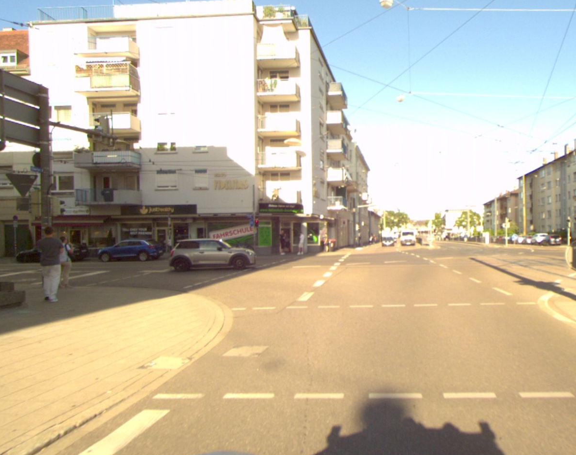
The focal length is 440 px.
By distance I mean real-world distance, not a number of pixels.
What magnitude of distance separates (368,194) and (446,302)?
64210mm

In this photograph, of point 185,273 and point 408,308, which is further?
point 185,273

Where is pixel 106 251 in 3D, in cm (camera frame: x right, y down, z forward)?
(-1206, 168, 3294)

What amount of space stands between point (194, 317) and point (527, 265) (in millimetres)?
16216

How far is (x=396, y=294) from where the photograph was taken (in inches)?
456

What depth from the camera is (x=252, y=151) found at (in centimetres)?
3401

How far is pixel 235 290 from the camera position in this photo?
14.1 m

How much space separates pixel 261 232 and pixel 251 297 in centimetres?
2316

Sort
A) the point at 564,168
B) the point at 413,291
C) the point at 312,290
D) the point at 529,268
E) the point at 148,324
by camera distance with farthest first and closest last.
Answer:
the point at 564,168
the point at 529,268
the point at 312,290
the point at 413,291
the point at 148,324

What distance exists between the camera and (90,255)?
37.3 metres

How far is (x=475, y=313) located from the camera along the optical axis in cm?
830

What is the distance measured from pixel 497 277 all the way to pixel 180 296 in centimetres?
1070

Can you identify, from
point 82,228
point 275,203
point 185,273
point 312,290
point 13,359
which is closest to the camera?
point 13,359

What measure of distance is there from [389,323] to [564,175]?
79370 millimetres

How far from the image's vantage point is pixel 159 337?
7.95 m

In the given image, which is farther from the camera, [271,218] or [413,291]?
[271,218]

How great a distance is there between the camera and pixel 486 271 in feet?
55.9

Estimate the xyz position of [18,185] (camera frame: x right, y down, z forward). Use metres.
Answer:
(-8.34, -1.30, 15.74)

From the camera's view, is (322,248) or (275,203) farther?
(322,248)

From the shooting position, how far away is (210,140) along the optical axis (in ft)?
114

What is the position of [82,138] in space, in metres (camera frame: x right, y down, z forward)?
(-15.44, -6.81, 37.65)

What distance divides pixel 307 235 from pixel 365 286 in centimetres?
2315

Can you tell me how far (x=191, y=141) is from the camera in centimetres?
3511
